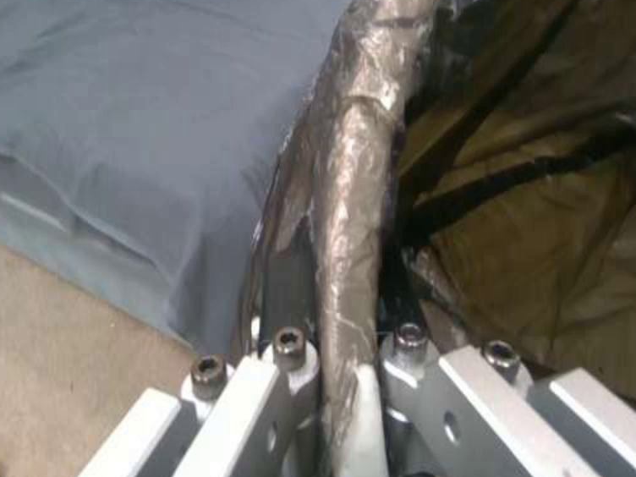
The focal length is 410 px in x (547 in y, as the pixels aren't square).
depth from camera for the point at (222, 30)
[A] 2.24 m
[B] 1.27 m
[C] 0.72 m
C
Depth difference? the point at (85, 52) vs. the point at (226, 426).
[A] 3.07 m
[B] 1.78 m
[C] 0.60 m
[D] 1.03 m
C
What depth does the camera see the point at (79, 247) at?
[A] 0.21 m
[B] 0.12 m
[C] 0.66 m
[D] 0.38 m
C
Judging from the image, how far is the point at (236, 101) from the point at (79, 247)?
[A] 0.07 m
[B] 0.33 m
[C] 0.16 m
B
